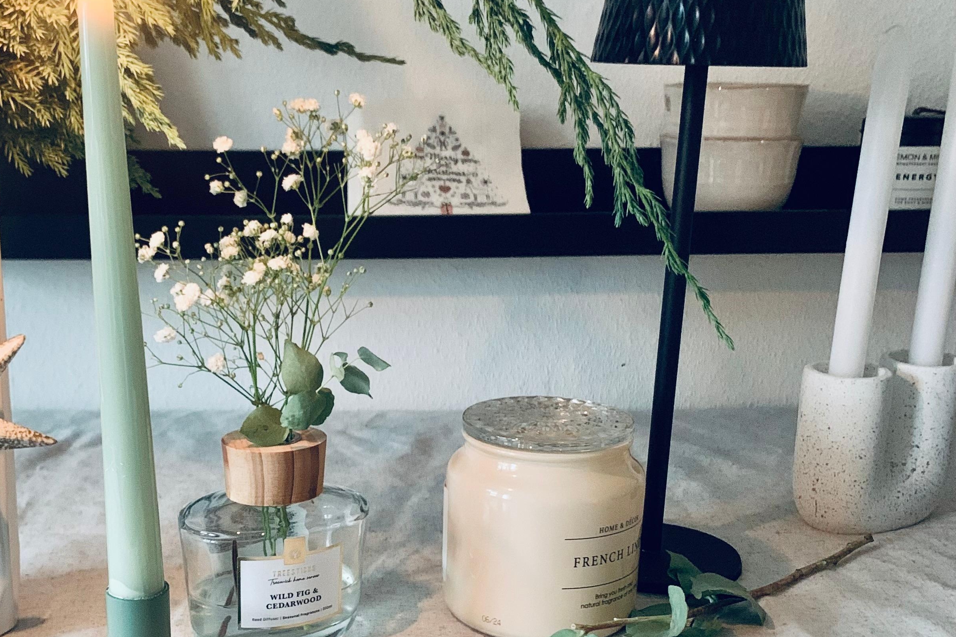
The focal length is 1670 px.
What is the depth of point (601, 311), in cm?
110.3
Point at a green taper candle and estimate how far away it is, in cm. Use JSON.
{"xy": [113, 284], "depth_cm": 58.9}
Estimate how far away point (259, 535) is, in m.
0.74
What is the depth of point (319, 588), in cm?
72.8
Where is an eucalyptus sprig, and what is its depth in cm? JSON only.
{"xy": [669, 619], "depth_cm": 73.0}
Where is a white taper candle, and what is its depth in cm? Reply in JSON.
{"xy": [870, 208], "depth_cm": 83.9}
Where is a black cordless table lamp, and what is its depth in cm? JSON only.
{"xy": [695, 22], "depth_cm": 71.7}
